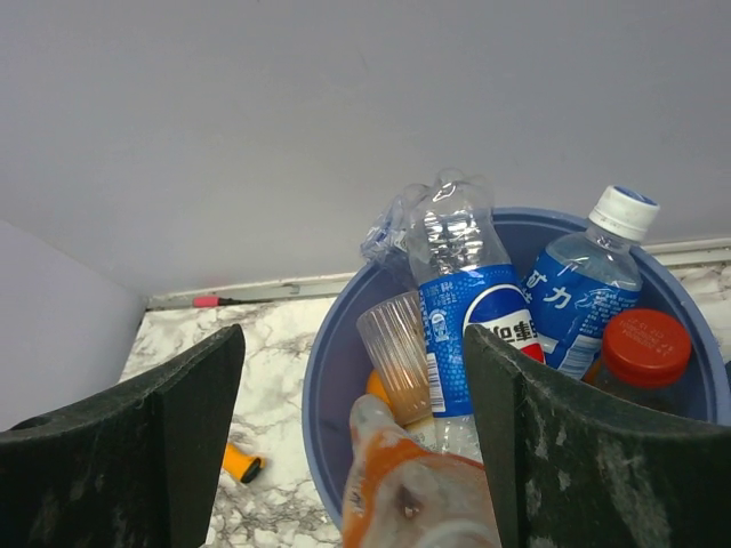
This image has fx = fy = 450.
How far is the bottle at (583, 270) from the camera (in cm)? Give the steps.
Real size ≈ 5.6 cm
Edges: (548, 245), (631, 305)
Size in pixels = √((631 - 548)² + (305 - 245)²) = 102 px
Distance = focal length × real size / size in pixels = 450 × 5.6 / 102 = 24.7 cm
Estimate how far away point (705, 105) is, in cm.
38.1
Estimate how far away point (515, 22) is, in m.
0.34
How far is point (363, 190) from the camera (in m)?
0.54
